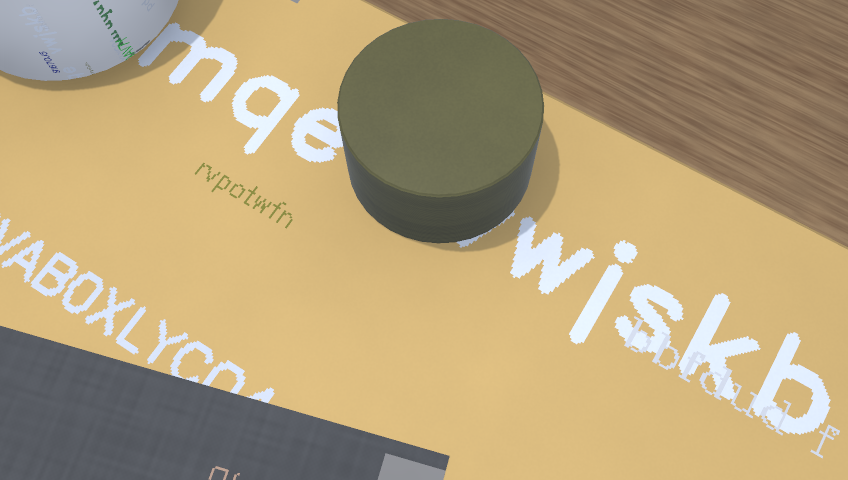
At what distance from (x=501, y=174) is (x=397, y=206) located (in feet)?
0.10

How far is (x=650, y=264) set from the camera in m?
0.26

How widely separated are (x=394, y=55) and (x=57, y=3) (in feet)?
0.32

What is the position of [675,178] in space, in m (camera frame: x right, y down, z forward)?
(0.078, -0.019, 0.269)

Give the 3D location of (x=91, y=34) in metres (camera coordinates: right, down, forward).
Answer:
(-0.101, -0.062, 0.263)

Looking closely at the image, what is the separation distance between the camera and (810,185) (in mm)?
1127

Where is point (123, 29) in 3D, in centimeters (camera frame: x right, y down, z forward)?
(-9.3, -6.5, 27.0)

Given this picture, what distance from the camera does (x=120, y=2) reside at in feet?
0.86

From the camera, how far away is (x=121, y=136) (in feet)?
0.91

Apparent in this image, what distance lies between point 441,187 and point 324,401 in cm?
6.9

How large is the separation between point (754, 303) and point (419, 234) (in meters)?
0.10

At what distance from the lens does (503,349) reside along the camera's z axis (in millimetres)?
248

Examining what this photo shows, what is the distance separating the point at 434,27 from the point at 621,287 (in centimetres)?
9.3

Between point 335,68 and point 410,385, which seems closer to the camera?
point 410,385

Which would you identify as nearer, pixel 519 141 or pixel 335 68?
pixel 519 141

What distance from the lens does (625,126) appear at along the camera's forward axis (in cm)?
116.4

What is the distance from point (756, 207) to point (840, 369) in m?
0.05

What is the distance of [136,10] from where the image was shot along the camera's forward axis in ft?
0.88

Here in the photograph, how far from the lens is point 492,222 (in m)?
0.26

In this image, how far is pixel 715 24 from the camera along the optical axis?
4.023 ft
